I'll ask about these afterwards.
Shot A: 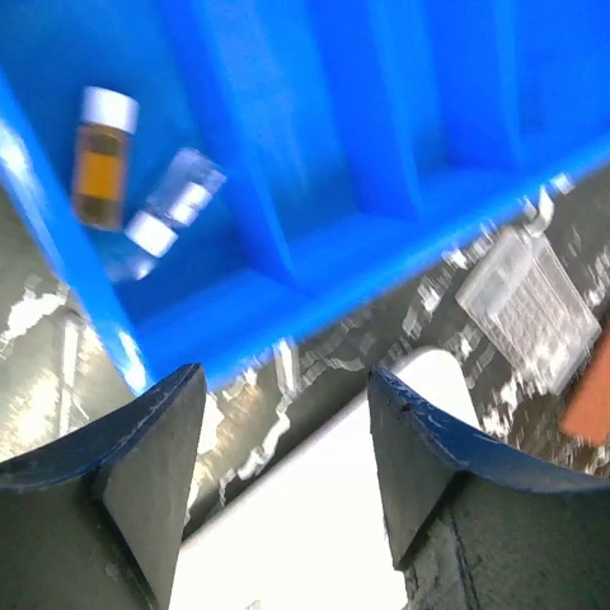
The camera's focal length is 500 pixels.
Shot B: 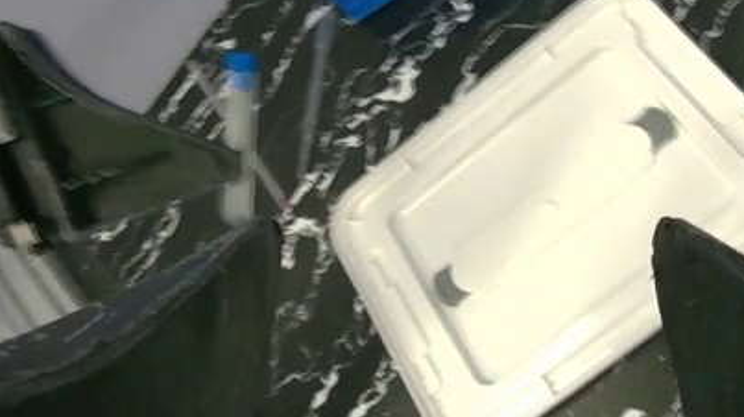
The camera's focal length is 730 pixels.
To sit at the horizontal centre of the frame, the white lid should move left.
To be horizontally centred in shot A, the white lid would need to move right.
